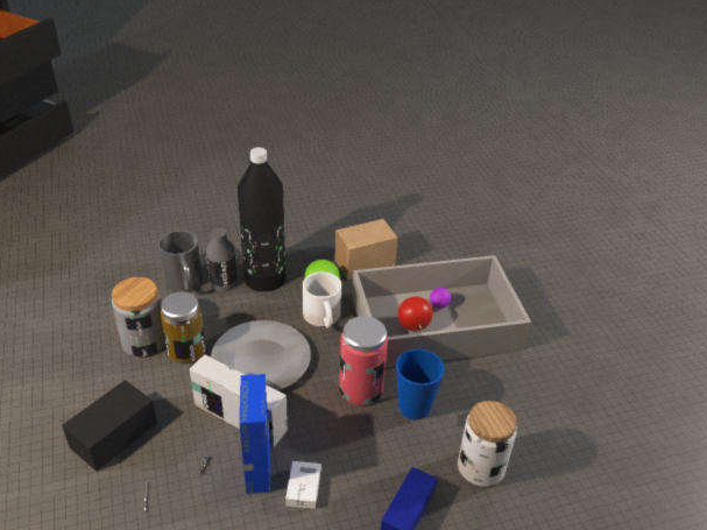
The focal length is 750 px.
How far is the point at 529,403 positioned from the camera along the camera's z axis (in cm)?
135.6

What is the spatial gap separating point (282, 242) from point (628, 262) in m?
0.774

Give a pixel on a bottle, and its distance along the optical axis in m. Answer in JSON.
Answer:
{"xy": [221, 262], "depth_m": 1.504}

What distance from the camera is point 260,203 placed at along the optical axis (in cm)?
141.4

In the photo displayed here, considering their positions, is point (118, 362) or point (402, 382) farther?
point (118, 362)

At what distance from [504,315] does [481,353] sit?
12.1cm

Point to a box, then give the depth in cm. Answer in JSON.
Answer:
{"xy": [408, 506], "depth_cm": 114.2}

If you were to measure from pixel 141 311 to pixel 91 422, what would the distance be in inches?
8.53

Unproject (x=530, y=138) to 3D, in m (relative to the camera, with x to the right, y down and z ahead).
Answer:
(0.489, -0.351, 2.080)

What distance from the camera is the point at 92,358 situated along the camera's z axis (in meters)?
1.401

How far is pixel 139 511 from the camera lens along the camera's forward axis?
116.1cm

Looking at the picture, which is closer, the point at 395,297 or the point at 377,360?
the point at 377,360

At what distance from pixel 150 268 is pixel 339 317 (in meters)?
0.428

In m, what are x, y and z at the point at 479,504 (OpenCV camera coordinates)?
(0.200, 0.381, 1.193)

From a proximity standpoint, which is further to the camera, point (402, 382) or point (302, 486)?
point (402, 382)

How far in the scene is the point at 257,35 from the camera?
254.2 cm

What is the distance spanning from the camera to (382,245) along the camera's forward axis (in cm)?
157.6

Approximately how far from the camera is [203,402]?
1.303 metres

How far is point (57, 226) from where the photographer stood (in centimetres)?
170.2
